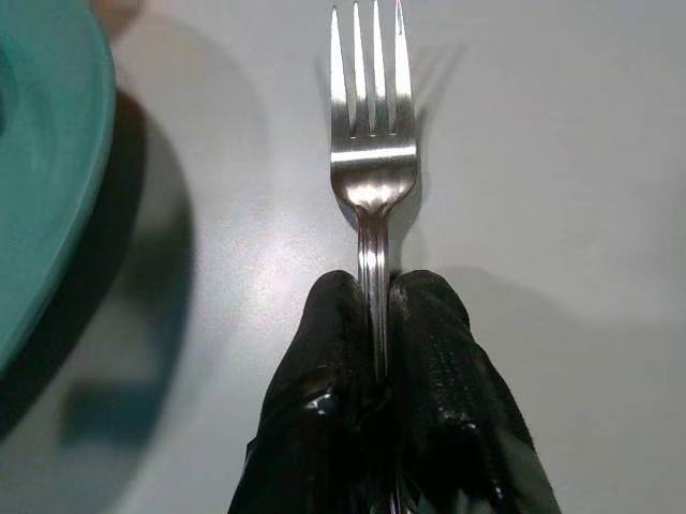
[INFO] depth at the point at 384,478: 3 inches
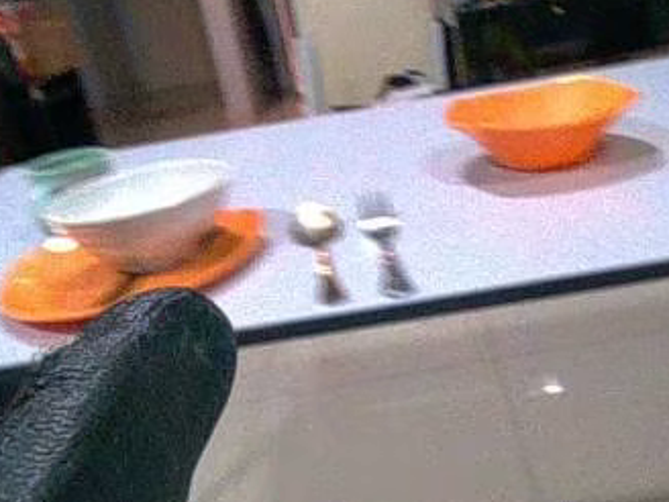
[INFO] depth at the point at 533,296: 21 inches
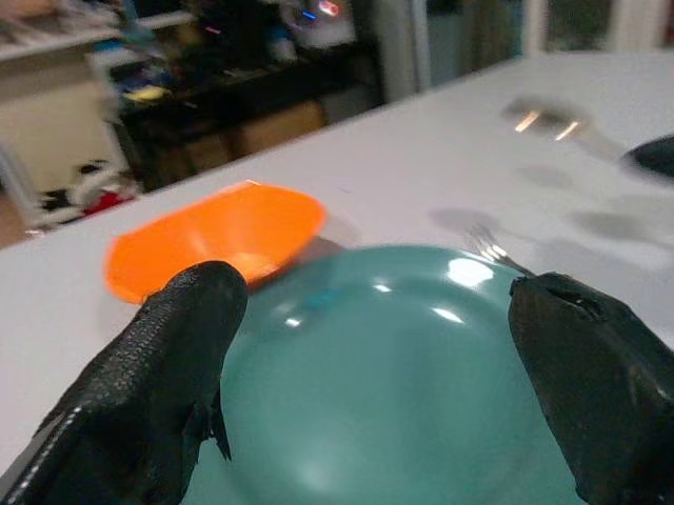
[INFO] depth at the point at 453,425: 9 inches
